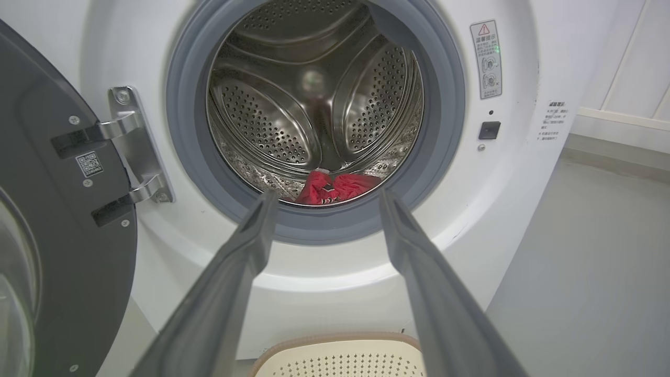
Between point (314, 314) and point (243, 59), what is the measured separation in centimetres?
56.6

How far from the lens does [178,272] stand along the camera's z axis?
0.370 m

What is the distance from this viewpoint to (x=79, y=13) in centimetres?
21.2

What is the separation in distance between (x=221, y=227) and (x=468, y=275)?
0.395 meters

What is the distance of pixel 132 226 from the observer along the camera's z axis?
0.915 feet

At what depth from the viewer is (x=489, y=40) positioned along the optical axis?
0.263m

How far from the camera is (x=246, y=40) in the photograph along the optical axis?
574mm

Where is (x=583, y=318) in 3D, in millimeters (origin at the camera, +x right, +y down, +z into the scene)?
(595, 325, 579)

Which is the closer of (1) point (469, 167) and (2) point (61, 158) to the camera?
(2) point (61, 158)

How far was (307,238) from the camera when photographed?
380mm

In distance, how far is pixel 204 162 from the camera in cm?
31.1

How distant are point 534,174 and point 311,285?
0.356 meters

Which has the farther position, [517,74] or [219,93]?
[219,93]

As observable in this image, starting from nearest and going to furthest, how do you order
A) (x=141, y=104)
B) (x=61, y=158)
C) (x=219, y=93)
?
(x=61, y=158)
(x=141, y=104)
(x=219, y=93)

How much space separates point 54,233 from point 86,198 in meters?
0.038

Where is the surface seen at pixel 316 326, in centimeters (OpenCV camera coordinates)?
(-3.0, 26.2, 46.2)

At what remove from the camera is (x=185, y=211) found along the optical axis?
0.342 metres

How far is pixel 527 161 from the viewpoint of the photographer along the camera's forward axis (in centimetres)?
31.7

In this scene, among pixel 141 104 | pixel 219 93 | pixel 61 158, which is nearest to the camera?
pixel 61 158

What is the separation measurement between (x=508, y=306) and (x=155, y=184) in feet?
2.564

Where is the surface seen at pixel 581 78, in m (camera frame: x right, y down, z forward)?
(0.273, -0.114, 0.269)

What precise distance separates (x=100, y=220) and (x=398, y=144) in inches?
23.78
